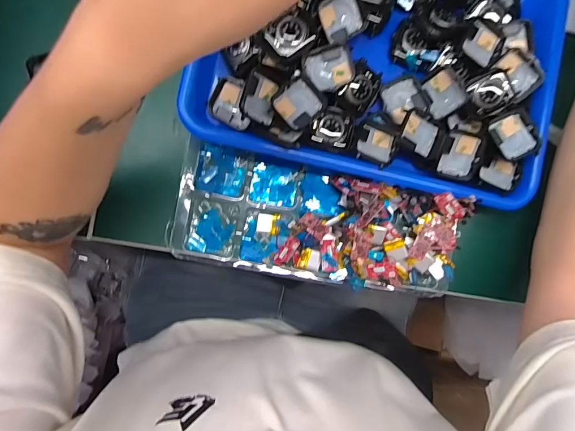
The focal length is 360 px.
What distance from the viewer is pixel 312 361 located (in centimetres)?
33.1

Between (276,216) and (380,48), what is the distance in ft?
0.602

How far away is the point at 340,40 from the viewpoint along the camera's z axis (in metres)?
0.313

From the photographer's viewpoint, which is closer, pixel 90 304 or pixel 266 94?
pixel 266 94

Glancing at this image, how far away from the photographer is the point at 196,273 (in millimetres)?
484

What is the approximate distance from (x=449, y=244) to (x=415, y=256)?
0.031 m

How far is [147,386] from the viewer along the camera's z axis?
257mm

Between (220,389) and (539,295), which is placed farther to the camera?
(539,295)

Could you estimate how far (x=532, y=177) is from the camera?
32.8 cm

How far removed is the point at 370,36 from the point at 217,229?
22.7 centimetres

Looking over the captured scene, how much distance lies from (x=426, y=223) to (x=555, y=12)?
0.236m

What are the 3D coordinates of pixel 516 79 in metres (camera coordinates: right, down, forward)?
(0.208, -0.123, 0.328)

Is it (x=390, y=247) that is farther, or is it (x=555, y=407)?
(x=390, y=247)

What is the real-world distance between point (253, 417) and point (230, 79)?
0.262 m

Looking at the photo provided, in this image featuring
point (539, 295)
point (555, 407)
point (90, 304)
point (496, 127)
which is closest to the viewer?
point (555, 407)

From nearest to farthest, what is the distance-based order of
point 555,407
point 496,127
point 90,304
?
point 555,407
point 496,127
point 90,304

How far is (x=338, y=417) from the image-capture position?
27.2 centimetres

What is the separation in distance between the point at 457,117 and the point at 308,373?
270mm

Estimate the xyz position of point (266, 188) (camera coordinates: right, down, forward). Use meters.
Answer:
(-0.019, -0.025, 0.333)

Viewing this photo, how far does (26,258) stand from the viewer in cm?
22.4

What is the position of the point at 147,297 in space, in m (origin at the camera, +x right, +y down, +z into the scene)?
(-0.184, 0.108, 0.473)

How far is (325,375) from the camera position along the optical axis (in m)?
0.313

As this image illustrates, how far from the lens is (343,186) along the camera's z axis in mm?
322
